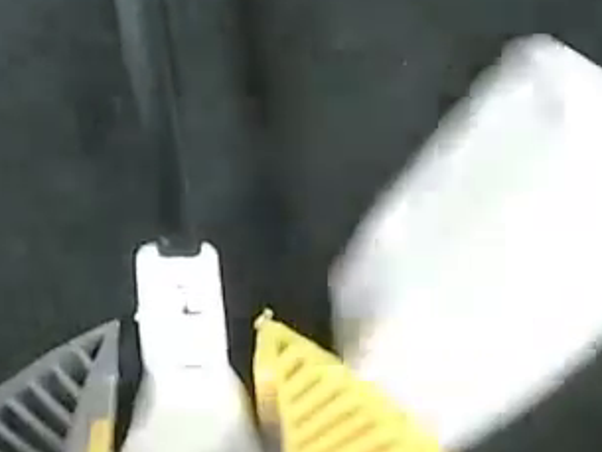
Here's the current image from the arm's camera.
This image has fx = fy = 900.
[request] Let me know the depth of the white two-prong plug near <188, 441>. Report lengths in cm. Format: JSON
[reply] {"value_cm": 11.6}
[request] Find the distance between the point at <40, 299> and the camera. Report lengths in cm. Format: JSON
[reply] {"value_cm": 13.6}
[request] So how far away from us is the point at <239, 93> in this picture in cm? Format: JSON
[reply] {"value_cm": 12.4}
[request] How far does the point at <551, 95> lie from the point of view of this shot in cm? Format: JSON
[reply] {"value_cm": 11.1}
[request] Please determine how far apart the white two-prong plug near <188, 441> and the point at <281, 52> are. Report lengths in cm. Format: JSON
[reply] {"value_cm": 5.3}
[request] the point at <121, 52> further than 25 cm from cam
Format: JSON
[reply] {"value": false}
